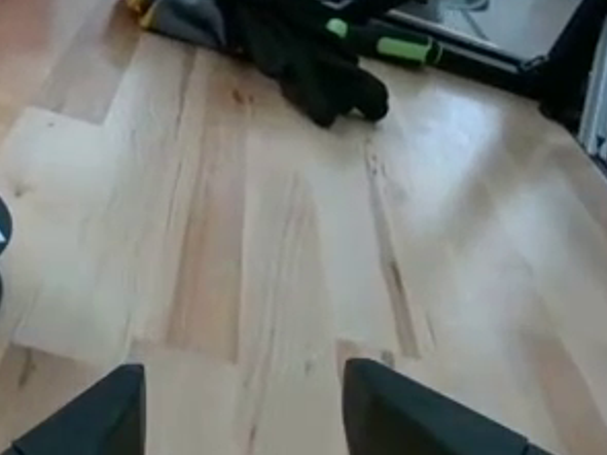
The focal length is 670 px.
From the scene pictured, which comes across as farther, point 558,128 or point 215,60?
point 558,128

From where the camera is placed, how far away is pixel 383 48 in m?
0.66

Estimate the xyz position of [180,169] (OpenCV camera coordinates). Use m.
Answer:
(-0.070, -0.032, 0.370)

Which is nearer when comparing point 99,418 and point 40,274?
point 99,418

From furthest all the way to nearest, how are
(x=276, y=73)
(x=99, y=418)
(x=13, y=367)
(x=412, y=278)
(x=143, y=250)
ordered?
(x=276, y=73) → (x=412, y=278) → (x=143, y=250) → (x=13, y=367) → (x=99, y=418)

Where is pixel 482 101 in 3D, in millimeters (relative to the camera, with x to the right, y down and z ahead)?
(161, -115, 670)

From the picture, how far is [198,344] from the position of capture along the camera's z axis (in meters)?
0.27

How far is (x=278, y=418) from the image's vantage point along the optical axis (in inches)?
9.90

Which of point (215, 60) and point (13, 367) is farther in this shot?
point (215, 60)

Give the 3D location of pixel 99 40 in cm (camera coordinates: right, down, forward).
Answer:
(-14.9, -13.7, 47.8)

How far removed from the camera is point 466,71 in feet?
2.36

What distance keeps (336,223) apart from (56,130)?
165 millimetres

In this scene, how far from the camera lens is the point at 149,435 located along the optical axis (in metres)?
0.22

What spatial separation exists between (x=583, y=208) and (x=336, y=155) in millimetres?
199

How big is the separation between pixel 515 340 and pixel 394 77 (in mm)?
349

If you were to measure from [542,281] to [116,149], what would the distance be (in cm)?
25.7

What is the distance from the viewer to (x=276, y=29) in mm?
515

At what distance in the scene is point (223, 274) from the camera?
0.31 m

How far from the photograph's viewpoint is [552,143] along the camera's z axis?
642 millimetres

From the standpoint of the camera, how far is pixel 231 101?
0.47 m

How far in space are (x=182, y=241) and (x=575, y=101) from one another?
0.52m

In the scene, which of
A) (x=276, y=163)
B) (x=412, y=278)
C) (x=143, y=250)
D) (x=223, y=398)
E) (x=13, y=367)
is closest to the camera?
(x=13, y=367)

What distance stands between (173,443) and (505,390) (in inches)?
6.46
